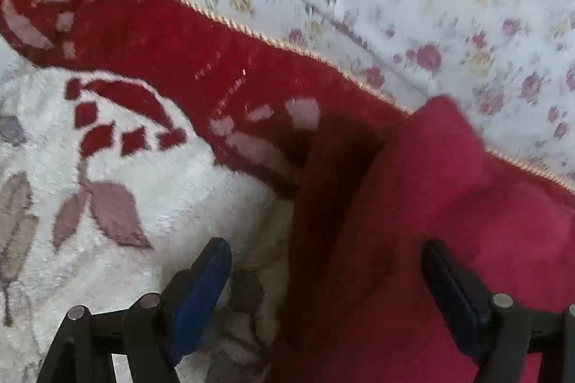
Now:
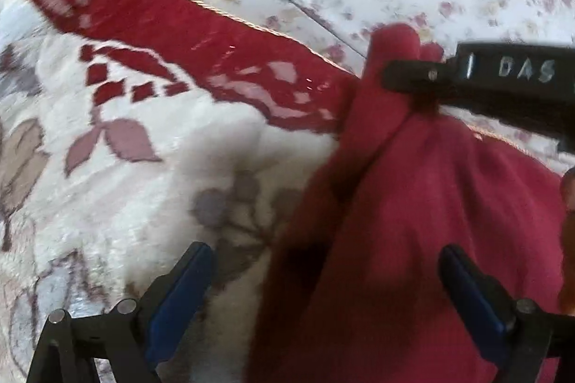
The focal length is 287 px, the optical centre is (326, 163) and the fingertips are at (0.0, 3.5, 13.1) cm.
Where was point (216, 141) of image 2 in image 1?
[215, 222]
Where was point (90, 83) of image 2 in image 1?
[78, 127]
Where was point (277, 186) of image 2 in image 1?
[285, 289]
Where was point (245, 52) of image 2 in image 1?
[259, 83]
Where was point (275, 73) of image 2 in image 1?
[293, 117]
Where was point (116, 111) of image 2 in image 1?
[104, 168]
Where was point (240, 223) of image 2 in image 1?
[239, 335]
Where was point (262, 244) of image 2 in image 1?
[262, 361]
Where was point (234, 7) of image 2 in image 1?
[248, 18]
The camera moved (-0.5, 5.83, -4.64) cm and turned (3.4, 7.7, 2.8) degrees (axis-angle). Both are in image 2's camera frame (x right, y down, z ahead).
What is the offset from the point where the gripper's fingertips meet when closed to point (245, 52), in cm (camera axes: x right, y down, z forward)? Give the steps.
Same point in image 1: (259, 83)
Lens distortion: too large to triangulate
Depth ≈ 25.1 cm
Right of the camera ≈ -7.7 cm
Down from the camera ≈ -10.6 cm
Offset = (right, down, depth) − fingertips = (-7.7, -10.6, 25.1) − (0.0, 3.5, 13.1) = (-7.7, -14.1, 12.0) cm
Between the fingers? no
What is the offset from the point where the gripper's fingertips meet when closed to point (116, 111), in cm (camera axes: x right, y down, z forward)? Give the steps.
Same point in image 1: (104, 168)
Lens distortion: too large to triangulate
Depth ≈ 17.0 cm
Right of the camera ≈ -15.7 cm
Down from the camera ≈ -3.9 cm
Offset = (right, down, depth) − fingertips = (-15.7, -3.9, 17.0) − (0.0, 3.5, 13.1) = (-15.7, -7.4, 3.9) cm
Between the fingers? no
